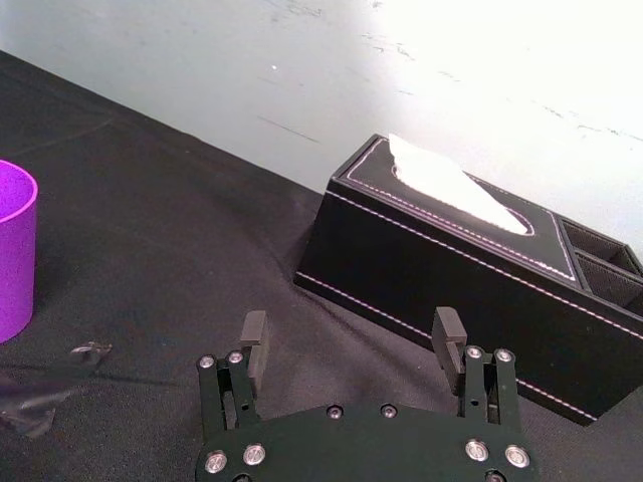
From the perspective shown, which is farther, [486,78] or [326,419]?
[486,78]

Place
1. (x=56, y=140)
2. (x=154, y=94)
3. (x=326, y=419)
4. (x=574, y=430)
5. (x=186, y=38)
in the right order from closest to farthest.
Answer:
(x=326, y=419) → (x=574, y=430) → (x=56, y=140) → (x=186, y=38) → (x=154, y=94)

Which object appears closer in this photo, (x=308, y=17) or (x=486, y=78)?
(x=486, y=78)

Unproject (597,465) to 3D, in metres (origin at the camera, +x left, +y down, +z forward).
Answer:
(-0.181, 0.145, 0.261)

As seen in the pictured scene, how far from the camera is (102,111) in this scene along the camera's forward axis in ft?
1.437

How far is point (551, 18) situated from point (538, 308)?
43.7 cm

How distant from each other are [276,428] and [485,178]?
0.596 meters

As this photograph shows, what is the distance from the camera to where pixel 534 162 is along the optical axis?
590 millimetres

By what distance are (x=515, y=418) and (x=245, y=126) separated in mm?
686

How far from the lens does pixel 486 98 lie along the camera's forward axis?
22.33 inches

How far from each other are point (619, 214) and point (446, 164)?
1.495 ft

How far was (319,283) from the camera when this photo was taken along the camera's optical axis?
30.2 cm

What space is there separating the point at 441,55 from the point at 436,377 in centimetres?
46.9

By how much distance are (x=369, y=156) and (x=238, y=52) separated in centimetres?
47.3

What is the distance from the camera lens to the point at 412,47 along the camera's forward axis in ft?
1.859

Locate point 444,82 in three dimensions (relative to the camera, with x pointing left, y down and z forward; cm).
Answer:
(-17.4, -24.1, 57.5)

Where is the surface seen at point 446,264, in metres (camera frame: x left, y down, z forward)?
(-0.079, 0.011, 0.258)

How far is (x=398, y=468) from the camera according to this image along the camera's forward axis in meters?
0.110

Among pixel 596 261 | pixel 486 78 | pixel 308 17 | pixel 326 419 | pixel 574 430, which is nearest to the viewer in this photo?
pixel 326 419

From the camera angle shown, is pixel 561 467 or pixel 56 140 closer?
pixel 561 467

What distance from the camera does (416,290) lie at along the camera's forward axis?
0.907 feet

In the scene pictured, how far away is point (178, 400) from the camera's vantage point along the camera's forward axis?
8.23 inches

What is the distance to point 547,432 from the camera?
270mm
